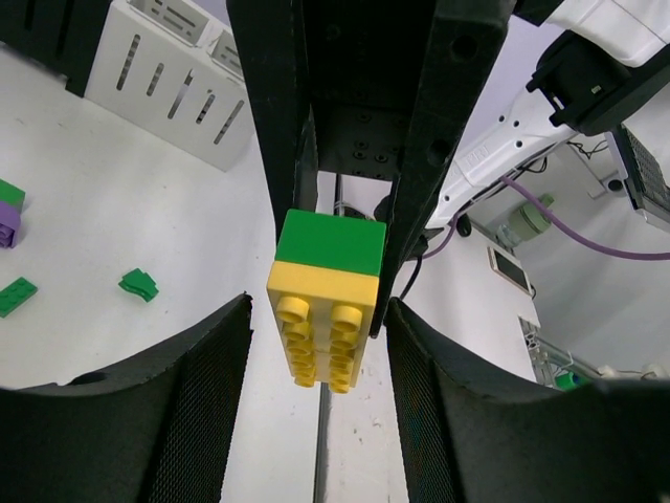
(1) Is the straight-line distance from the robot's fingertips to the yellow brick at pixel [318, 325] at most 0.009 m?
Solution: no
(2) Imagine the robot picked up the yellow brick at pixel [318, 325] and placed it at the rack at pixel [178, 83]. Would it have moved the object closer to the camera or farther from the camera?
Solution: farther
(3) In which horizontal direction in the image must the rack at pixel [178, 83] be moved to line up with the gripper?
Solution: right
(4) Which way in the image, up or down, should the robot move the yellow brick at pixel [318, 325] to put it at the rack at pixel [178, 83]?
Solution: up
